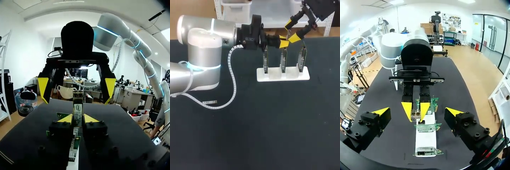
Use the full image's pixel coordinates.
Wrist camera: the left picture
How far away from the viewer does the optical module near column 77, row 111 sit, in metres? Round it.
0.1 metres
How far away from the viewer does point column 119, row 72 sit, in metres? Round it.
2.9 metres
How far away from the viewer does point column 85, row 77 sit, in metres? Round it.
2.8 metres
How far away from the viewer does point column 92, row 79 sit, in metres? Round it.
2.8 metres
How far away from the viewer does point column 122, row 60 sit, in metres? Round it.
2.8 metres
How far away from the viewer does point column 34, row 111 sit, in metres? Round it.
0.4 metres
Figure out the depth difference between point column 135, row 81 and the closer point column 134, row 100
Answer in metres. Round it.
1.1 metres
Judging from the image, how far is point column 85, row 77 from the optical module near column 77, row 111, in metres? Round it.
2.7 metres
